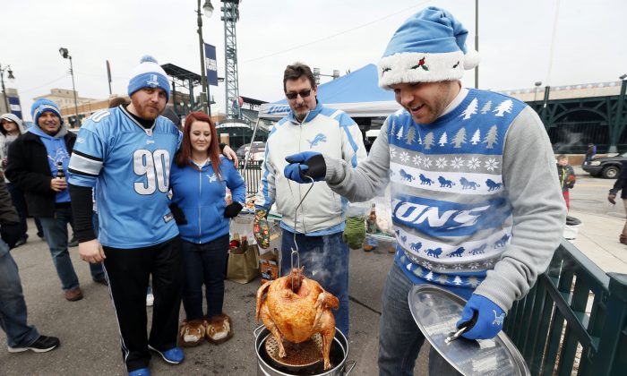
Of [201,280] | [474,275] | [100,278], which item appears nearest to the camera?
[474,275]

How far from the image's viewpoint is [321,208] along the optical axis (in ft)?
8.39

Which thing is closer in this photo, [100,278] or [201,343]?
[201,343]

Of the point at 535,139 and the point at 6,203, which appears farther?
the point at 6,203

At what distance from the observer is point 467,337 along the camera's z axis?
1086 millimetres

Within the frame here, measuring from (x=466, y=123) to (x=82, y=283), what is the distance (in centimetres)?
531

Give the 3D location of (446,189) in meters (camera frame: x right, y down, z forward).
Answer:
(0.63, 0.01, 1.42)

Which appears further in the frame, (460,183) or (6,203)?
(6,203)

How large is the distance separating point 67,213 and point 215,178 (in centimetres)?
233

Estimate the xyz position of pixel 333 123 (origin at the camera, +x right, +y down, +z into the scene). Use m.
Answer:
(0.18, -0.57, 2.60)

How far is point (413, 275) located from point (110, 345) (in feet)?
10.6

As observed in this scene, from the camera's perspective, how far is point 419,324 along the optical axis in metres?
1.14

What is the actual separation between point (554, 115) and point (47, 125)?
26963 mm

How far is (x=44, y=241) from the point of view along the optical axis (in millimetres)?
5988

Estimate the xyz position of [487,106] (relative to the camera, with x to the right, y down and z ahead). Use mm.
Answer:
(785, -369, 1342)

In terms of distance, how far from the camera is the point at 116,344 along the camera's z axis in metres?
3.11

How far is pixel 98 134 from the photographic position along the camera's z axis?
2191 mm

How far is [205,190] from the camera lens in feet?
9.30

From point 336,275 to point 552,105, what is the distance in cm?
2521

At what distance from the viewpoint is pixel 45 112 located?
3.55 meters

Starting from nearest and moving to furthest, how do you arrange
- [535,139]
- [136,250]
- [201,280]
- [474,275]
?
[535,139], [474,275], [136,250], [201,280]

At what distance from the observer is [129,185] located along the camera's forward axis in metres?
2.33

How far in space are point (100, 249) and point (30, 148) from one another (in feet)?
7.58
